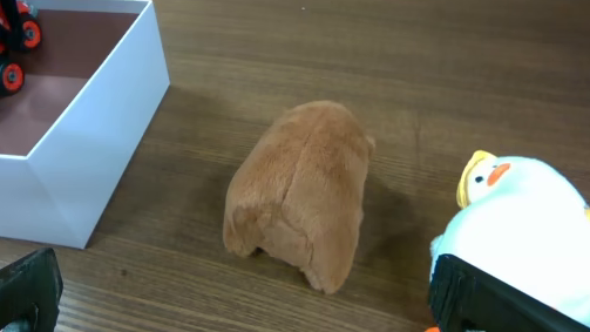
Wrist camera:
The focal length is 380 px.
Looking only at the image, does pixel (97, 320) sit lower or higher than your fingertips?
lower
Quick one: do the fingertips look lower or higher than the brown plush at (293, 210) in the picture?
lower
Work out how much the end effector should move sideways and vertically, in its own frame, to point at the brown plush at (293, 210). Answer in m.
right: 0.021 metres, then down: 0.048 metres
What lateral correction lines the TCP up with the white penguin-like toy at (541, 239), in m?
right: 0.130 metres
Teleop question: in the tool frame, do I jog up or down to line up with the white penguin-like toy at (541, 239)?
down
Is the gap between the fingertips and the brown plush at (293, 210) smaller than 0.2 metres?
yep
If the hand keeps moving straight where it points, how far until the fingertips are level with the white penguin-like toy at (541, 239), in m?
0.063 metres
